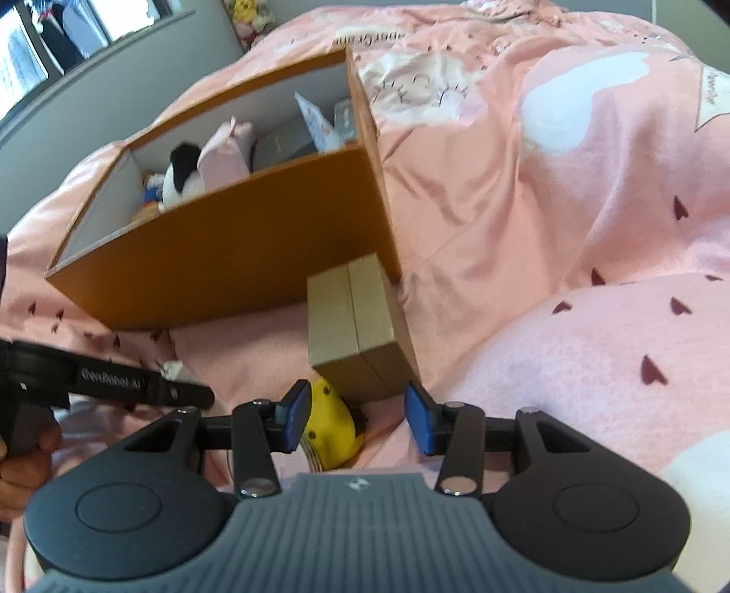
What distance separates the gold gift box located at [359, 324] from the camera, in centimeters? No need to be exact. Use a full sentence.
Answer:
The estimated depth of the gold gift box located at [359, 324] from the camera is 16 cm.
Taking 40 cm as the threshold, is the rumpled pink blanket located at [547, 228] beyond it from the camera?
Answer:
No.
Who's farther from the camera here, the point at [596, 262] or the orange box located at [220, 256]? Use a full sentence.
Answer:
Between the orange box located at [220, 256] and the point at [596, 262], the one that lies farther from the camera is the orange box located at [220, 256].
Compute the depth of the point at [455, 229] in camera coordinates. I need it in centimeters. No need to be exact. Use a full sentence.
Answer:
In this image, the depth of the point at [455, 229] is roughly 24 cm.
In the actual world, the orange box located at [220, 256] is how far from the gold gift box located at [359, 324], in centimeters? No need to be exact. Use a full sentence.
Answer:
The distance separating the orange box located at [220, 256] and the gold gift box located at [359, 324] is roughly 11 cm.
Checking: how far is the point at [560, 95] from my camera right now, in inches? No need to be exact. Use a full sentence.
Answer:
Relative to the camera, the point at [560, 95] sits at a depth of 8 in.
